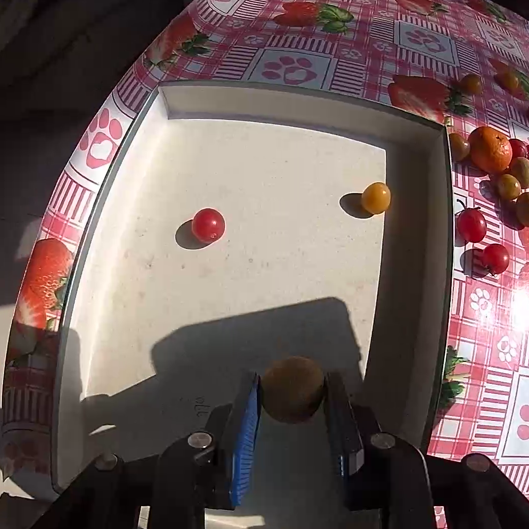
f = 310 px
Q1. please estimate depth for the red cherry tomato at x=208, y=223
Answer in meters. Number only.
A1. 0.176

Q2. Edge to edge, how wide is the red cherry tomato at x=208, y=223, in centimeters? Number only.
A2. 2.0

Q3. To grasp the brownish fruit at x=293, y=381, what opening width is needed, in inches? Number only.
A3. 0.9

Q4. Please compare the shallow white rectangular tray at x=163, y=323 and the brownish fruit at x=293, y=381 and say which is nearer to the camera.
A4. brownish fruit

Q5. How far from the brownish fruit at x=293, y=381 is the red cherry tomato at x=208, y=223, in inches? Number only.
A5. 4.3

